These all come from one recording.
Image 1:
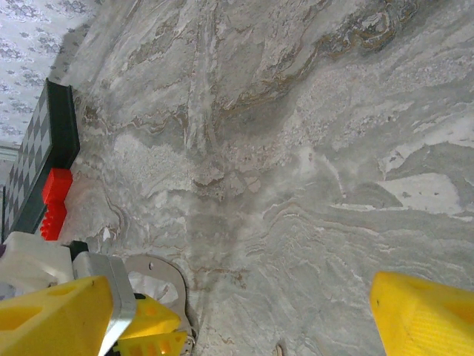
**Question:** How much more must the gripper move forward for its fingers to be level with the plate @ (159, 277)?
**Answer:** Approx. 14.7 centimetres

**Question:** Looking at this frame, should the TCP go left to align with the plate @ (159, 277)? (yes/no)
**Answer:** Yes

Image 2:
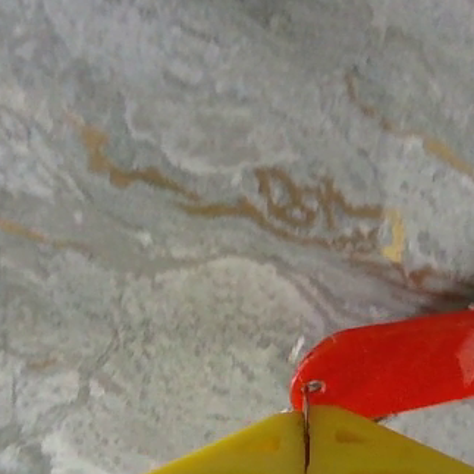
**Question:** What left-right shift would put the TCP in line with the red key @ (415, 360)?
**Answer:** 2.0 centimetres to the right

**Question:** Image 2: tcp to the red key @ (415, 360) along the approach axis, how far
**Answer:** Approx. 1.4 centimetres

